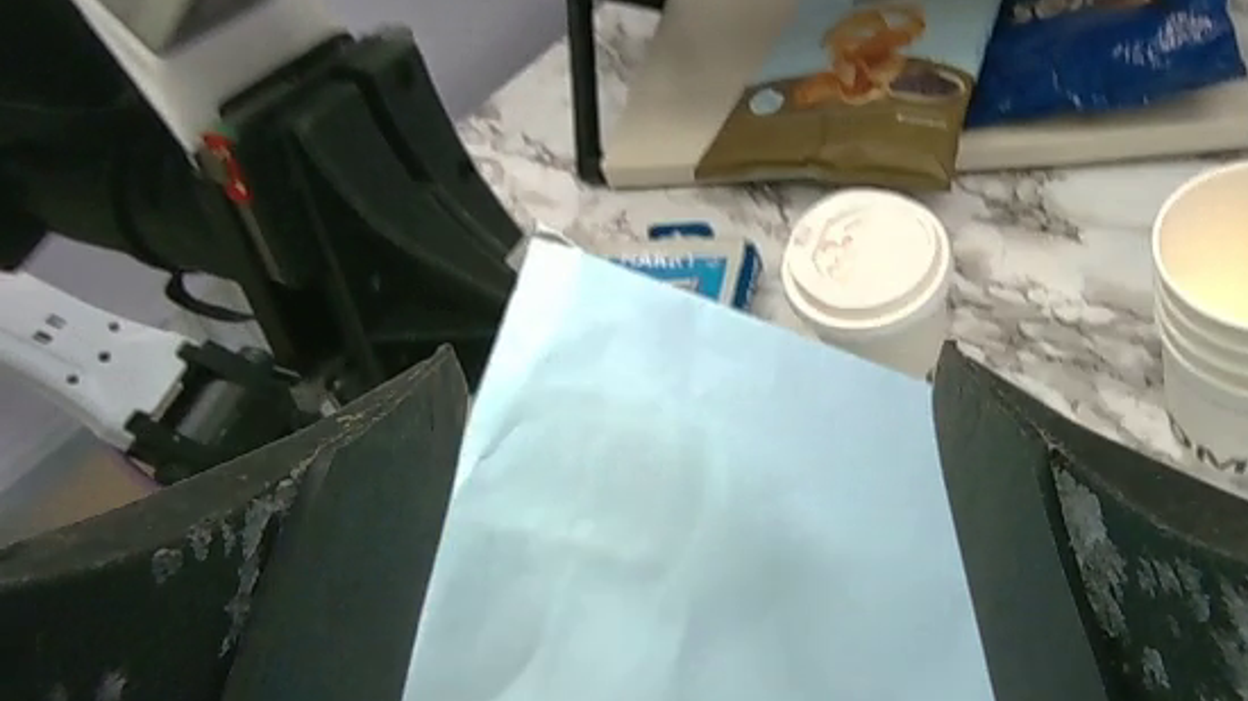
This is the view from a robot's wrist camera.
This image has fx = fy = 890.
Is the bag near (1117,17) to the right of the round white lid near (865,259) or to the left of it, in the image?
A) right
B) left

A

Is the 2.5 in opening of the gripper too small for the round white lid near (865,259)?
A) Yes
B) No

A

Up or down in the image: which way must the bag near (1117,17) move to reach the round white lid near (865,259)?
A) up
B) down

B

